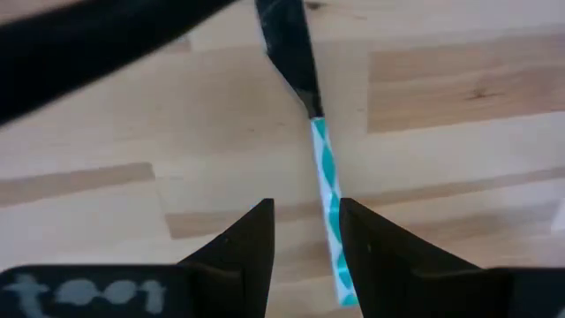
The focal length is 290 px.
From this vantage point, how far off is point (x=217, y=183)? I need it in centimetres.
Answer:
Approximately 14.1 centimetres.
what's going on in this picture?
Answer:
a black gripper is over a wooden surface, with a knife that has a black blade and a teal and white handle lying near its fingers.
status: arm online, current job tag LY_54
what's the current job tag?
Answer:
the current job tag is LY_54.
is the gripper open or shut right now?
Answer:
it's open, with a gap between the two fingers.
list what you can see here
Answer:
knife, wooden surface, gripper fingers, dark diagonal shape
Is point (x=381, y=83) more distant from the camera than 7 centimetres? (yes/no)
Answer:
yes
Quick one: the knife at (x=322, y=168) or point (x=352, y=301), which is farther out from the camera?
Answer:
That would be point (x=352, y=301).
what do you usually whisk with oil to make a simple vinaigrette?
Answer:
vinegar
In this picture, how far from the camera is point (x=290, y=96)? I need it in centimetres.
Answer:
About 13.0 centimetres.
